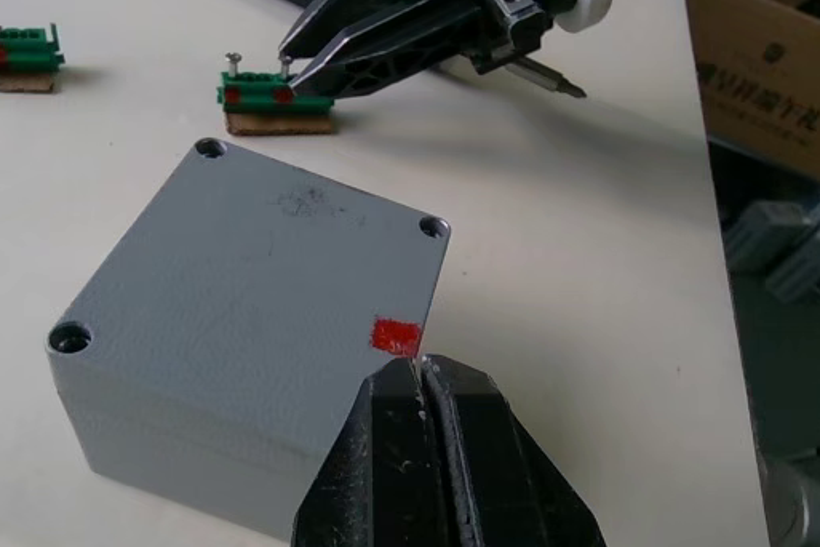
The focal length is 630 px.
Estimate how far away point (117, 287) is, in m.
0.133
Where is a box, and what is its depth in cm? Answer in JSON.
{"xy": [780, 69], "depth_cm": 114.4}
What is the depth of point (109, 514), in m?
0.159
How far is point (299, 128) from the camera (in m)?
0.259
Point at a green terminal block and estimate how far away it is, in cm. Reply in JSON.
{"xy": [251, 91], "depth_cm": 25.1}
